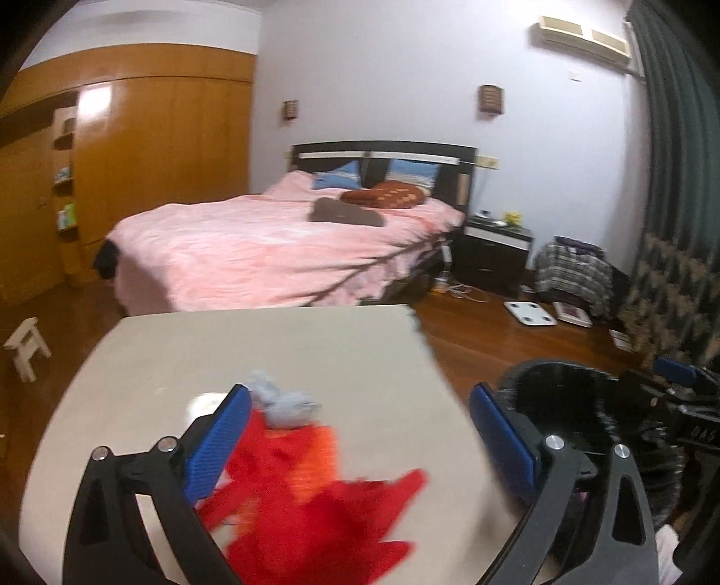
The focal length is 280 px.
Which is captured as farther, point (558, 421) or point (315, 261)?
point (315, 261)

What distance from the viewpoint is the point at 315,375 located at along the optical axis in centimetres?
34.2

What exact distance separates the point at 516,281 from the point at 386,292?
112.5 centimetres

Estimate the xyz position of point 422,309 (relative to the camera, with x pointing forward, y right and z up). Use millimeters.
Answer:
(1554, 355, -16)

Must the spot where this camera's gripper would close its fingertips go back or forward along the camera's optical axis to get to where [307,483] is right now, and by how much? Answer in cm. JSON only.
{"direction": "forward", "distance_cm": 6.2}

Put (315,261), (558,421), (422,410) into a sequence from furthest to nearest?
(315,261)
(558,421)
(422,410)

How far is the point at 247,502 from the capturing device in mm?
160

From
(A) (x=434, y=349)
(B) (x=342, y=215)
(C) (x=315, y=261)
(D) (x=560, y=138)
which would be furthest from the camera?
(D) (x=560, y=138)

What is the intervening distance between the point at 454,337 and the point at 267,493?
127.2 cm

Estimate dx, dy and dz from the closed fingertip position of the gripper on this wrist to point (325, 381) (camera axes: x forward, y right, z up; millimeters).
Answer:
(202, -43, -58)

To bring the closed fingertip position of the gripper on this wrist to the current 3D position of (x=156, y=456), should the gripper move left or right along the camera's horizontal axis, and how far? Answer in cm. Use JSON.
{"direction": "left", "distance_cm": 5.7}

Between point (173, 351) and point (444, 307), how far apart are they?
1.472 m

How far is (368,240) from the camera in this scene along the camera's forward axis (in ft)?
3.351

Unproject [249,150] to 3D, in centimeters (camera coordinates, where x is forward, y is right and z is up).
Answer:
(299.6, -145.4, 206.5)

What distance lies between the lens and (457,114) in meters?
1.733

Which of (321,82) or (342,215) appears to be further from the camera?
(321,82)

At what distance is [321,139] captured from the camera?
246.6cm

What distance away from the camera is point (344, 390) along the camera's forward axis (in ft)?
1.053

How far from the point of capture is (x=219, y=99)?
2286mm

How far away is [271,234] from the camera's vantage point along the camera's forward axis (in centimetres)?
84.7

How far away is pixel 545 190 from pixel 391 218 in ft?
4.525

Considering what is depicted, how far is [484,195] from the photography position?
1901 millimetres

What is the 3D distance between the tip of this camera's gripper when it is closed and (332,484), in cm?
10.3

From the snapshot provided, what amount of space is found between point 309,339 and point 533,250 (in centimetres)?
209.6

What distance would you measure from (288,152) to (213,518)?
331.3cm

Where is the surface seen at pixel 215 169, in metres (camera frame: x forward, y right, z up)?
(2.717, -1.751, 1.665)

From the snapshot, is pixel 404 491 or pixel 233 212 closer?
pixel 404 491
